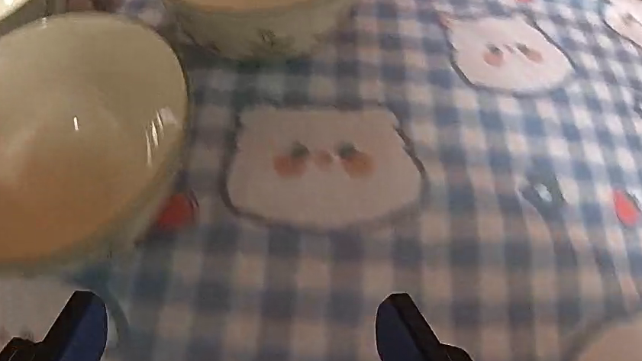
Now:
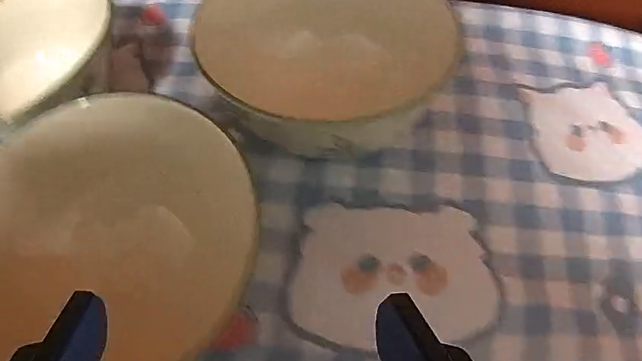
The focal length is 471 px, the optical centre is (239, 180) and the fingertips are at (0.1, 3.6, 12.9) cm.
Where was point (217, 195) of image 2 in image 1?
[159, 97]
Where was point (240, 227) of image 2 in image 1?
[178, 120]
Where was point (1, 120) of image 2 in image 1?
out of view
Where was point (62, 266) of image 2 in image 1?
[19, 166]
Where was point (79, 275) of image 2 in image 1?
[37, 165]
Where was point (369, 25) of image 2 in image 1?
out of view
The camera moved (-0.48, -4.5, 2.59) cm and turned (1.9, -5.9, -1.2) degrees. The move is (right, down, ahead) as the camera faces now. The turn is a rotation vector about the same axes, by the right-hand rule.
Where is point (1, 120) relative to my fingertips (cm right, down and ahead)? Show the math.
In image 1: out of view, so can't triangulate
Estimated depth ≈ 20.3 cm
Right of the camera ≈ -11.4 cm
Down from the camera ≈ -2.9 cm
Offset = (right, down, depth) − fingertips = (-11.4, -2.9, 20.3) − (0.1, 3.6, 12.9) = (-11.5, -6.5, 7.4) cm
If I closed now, would that point be between the fingertips? no
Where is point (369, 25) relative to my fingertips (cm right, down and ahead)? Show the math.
In image 1: out of view, so can't triangulate
Estimated depth ≈ 23.9 cm
Right of the camera ≈ 7.1 cm
Down from the camera ≈ -8.4 cm
Offset = (right, down, depth) − fingertips = (7.1, -8.4, 23.9) − (0.1, 3.6, 12.9) = (7.0, -12.0, 11.0) cm
If I closed now, would that point be between the fingertips? no
